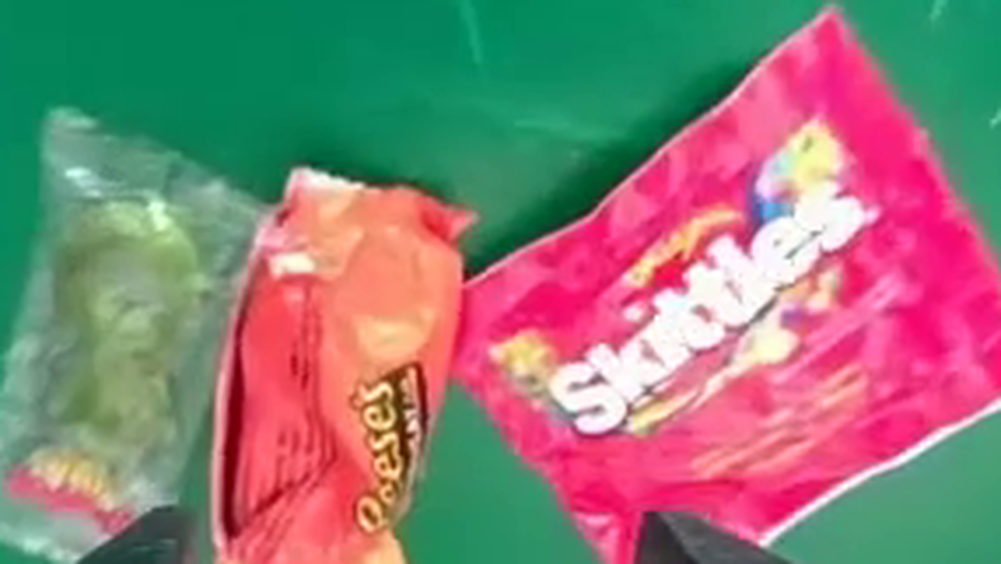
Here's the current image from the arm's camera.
How far back from the lens is the red packet located at (733, 345)?
[A] 0.374 m
[B] 0.190 m
[B] 0.190 m
How far back from the lens is the orange-red wrapper?
[A] 0.183 m
[B] 0.382 m
[A] 0.183 m
To grasp the red packet located at (733, 345), what opening width is needed?
[A] 0.408 m
[B] 0.139 m
[C] 0.239 m
[D] 0.082 m
[D] 0.082 m
